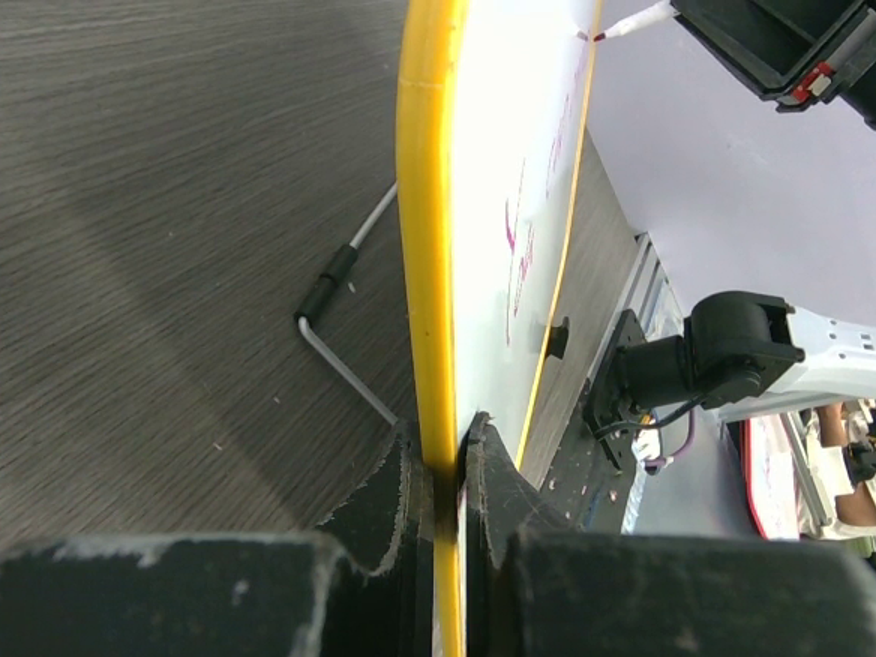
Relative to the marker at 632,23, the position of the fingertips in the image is lower.
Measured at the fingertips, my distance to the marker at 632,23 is 0.288 meters.
